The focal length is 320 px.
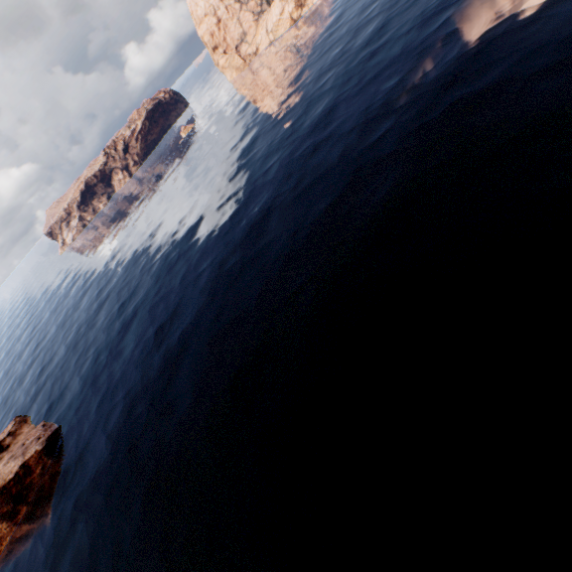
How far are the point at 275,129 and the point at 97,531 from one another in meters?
61.1

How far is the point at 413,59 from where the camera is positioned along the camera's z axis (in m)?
40.2

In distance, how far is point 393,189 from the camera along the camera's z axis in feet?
95.6

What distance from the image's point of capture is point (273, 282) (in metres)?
32.9

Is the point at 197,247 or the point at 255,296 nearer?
the point at 255,296

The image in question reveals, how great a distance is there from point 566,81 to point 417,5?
3736 centimetres

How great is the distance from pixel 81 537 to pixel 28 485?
17.4m

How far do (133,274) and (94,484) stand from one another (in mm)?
40393

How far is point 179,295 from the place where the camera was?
1787 inches

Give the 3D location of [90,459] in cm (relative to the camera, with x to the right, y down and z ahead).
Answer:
(-2246, 1987, 3628)

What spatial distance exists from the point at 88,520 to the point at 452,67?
58.9 meters

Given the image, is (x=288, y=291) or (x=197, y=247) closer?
(x=288, y=291)

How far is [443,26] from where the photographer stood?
40016 mm

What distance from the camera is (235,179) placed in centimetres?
5721

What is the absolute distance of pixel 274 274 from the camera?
3354 cm

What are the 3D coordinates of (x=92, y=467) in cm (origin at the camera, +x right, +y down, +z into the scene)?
(-2151, 2010, 3510)

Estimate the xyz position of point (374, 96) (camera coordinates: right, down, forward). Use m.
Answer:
(11.44, -24.51, 41.15)

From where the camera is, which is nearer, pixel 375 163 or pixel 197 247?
pixel 375 163

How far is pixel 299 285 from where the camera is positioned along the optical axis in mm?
30035

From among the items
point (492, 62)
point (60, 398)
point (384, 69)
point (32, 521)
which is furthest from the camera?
point (60, 398)

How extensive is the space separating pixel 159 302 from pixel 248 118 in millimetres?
50386

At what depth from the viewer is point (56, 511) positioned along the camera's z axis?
114 ft

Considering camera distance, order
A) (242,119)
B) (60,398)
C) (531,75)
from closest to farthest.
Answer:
1. (531,75)
2. (60,398)
3. (242,119)
